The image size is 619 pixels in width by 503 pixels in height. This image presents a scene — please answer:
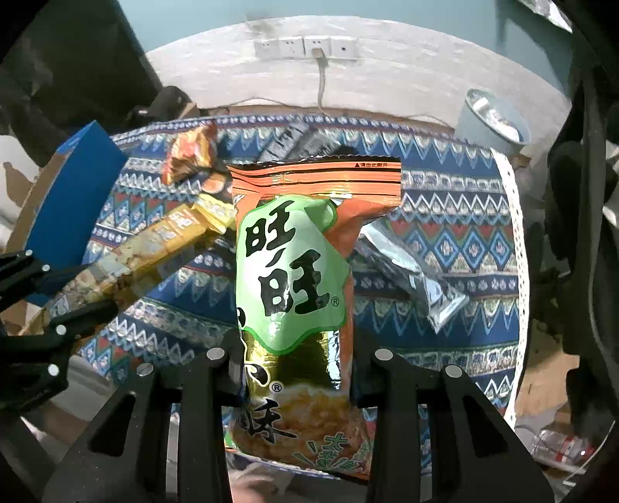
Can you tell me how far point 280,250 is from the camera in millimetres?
78

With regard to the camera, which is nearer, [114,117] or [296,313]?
[296,313]

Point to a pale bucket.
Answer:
[495, 120]

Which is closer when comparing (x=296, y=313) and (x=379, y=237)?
(x=296, y=313)

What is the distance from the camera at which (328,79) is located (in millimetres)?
672

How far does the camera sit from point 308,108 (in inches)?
32.03

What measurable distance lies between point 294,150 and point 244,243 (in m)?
0.190

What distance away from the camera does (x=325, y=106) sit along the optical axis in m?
0.796

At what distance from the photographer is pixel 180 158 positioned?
25.6 centimetres

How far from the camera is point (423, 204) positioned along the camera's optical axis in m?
0.243

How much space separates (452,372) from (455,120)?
37.37 inches

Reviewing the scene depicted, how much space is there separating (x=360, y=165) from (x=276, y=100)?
3.005 feet

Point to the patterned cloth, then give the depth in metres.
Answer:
(445, 240), 0.224 metres

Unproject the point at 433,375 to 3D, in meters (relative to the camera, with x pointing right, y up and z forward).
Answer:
(0.048, -0.044, 0.067)

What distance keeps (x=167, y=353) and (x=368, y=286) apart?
221 mm

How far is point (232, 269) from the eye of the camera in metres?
0.250

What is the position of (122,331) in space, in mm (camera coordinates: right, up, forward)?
(-217, -98, 219)

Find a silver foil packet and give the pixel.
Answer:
(410, 271)

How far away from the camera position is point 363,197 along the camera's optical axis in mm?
92

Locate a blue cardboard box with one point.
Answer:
[74, 201]

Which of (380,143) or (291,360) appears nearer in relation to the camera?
(291,360)
